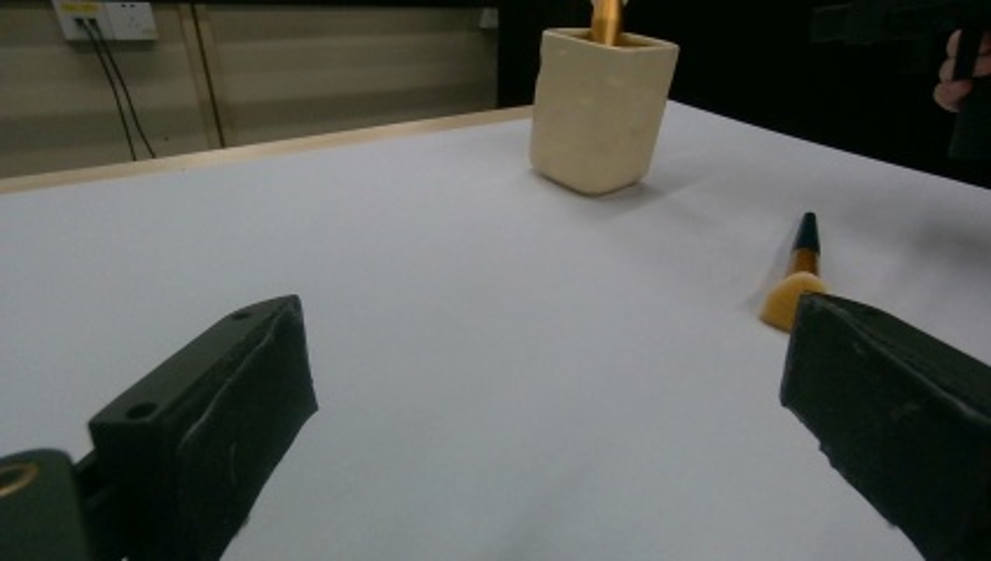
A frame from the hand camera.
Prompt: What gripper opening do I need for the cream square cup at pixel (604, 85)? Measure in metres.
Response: Probably around 0.096 m.

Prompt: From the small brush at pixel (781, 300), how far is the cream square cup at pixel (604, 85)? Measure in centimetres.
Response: It's about 18.1 cm.

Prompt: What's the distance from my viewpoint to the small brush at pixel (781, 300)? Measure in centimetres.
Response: Its depth is about 26.8 cm.

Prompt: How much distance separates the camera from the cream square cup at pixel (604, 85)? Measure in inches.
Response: I'd say 13.6 in.

